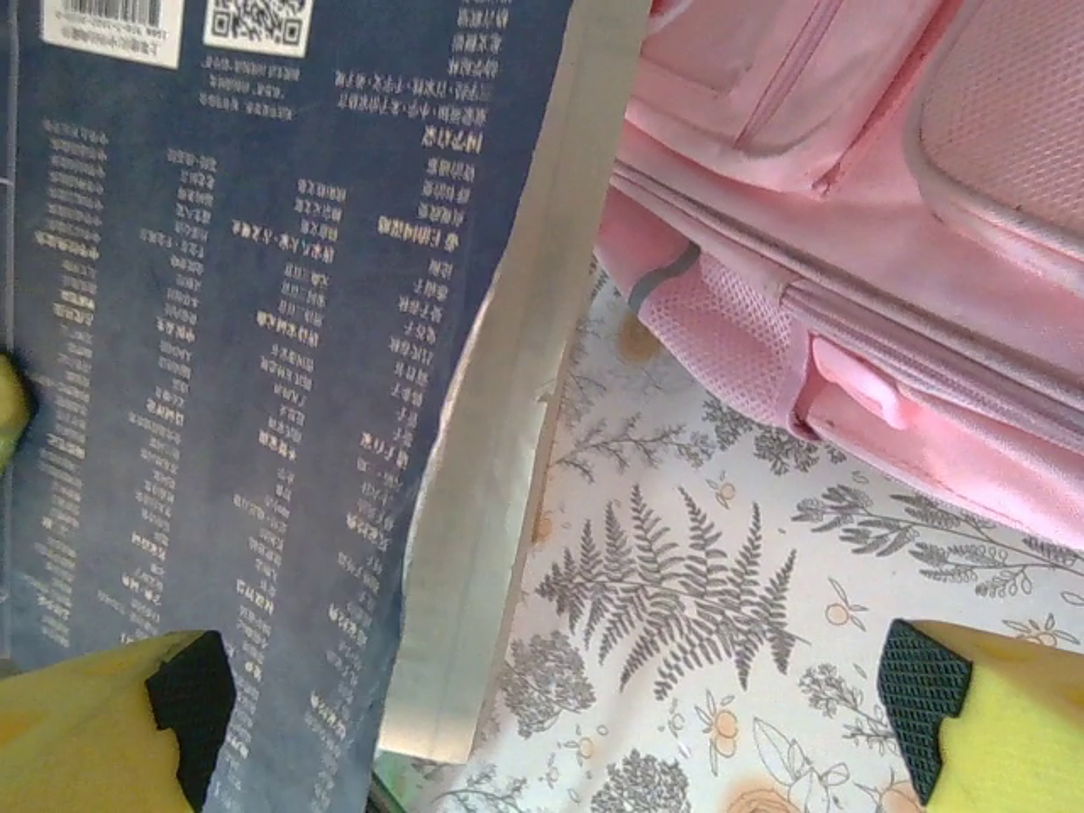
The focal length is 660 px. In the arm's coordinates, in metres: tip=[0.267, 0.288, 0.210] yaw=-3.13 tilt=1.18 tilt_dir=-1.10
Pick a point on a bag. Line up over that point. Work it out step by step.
Bag: at (864, 326)
Spot straight below the gripper: (1001, 725)
Gap right in the image ≈ 0.023 m (measured in the arm's xy plane; from this camera angle, the point appears left of the landing spot)
Gap up in the image ≈ 0.100 m
Image right, in the arm's axes = (cos(yaw), sin(yaw)) = (cos(-3.13), sin(-3.13)) = (-1.000, -0.012)
Image up, in the arm's axes = (-sin(yaw), cos(yaw)) = (0.012, -1.000)
Move = gap right · image right + gap up · image up = 0.023 · (-1.000, -0.012) + 0.100 · (0.012, -1.000) = (-0.022, -0.100) m
Target = tip + move = (0.267, 0.288) + (-0.022, -0.100) = (0.245, 0.188) m
Distance to move = √((-0.022)² + (-0.100)²) = 0.102 m
Lined up to begin with (within 0.02 m)? 0.102 ≥ 0.02, so no
